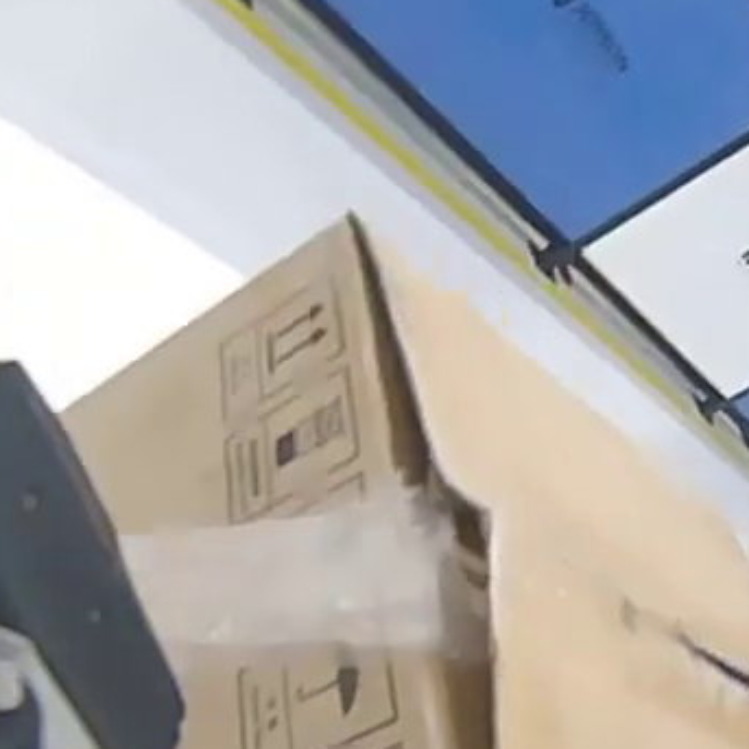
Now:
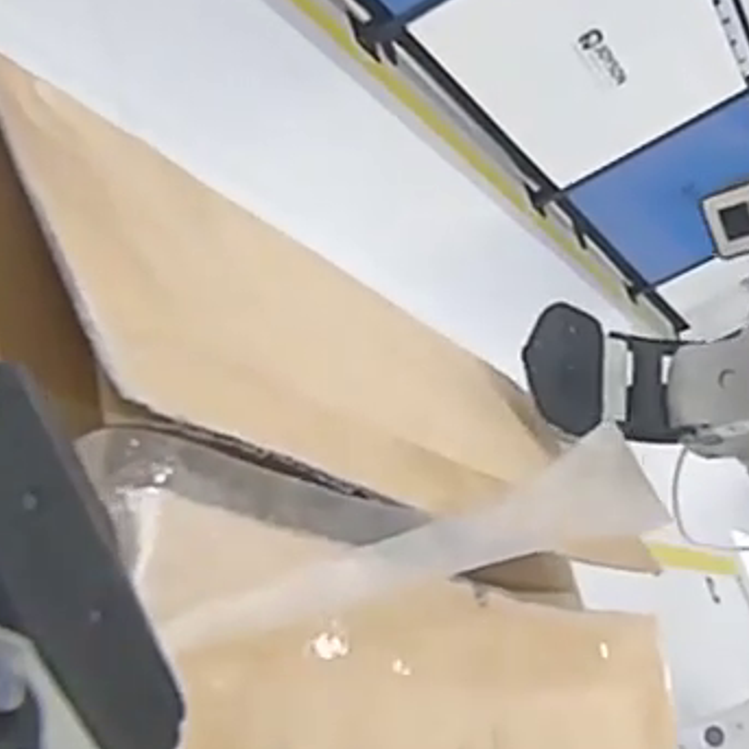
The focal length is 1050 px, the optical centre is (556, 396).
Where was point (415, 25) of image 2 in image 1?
[589, 250]
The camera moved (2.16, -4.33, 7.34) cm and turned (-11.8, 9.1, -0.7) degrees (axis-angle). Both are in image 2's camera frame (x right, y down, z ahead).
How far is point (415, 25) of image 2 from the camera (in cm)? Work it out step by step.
Match in image 1: (589, 250)
Lens distortion: small
Without the rotation = (589, 250) rotated by (11.8, -9.1, 0.7) degrees = (422, 17)
Parallax in y = 17 − 25 = -8 px, too small to triangulate
Depth by eye ≈ 315.0 cm
